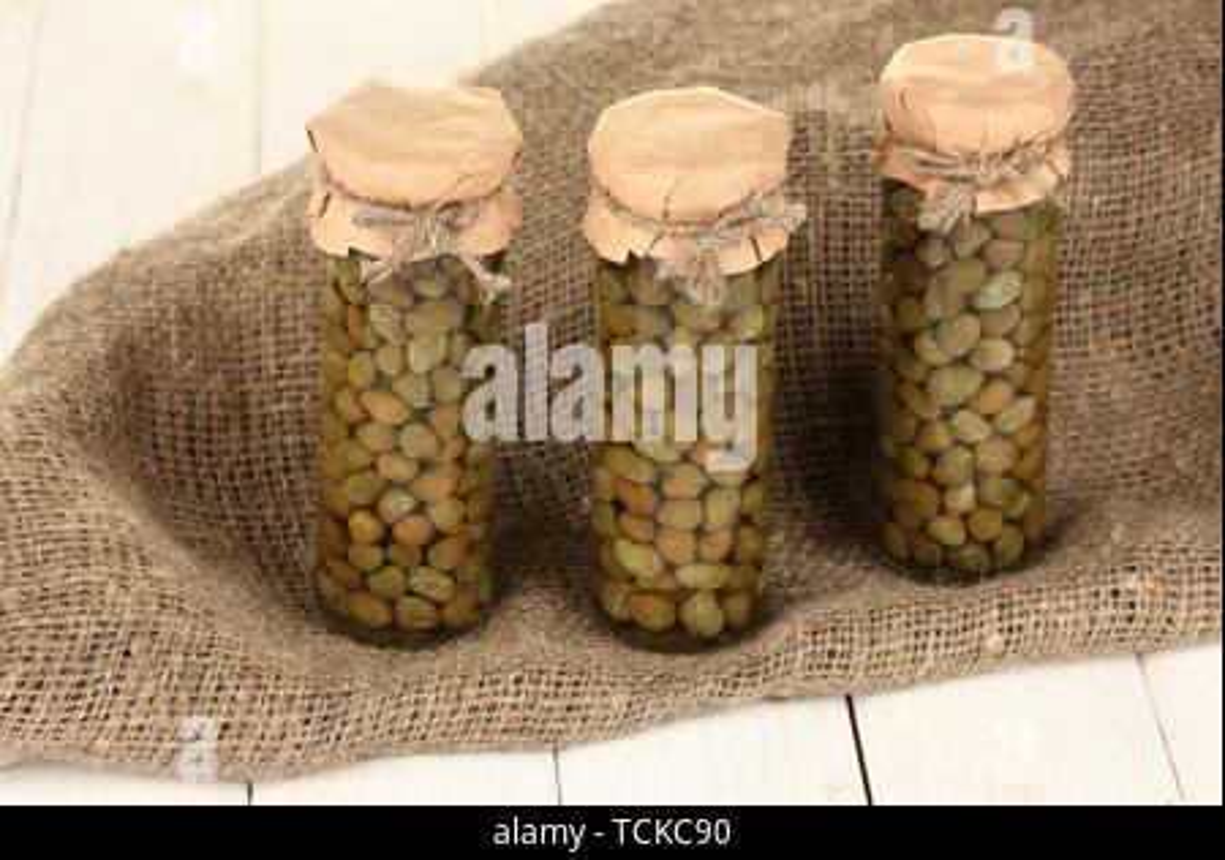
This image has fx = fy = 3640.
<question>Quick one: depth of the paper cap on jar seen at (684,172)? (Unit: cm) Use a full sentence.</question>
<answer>The paper cap on jar seen at (684,172) sits 84.7 cm from the camera.</answer>
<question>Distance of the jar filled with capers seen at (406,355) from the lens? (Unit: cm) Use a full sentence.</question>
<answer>The distance between the lens and the jar filled with capers seen at (406,355) is 87.5 cm.</answer>
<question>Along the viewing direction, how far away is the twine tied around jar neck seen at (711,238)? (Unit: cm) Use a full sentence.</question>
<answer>In this image, the depth of the twine tied around jar neck seen at (711,238) is roughly 85.4 cm.</answer>
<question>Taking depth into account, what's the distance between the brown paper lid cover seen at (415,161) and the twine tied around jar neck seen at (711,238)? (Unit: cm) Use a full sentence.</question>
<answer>The actual distance between the brown paper lid cover seen at (415,161) and the twine tied around jar neck seen at (711,238) is close to 7.2 cm.</answer>
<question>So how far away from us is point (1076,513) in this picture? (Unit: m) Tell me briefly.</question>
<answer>Along the camera's viewing axis, point (1076,513) is 0.975 m out.</answer>
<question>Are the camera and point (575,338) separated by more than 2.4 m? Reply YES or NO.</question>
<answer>NO</answer>
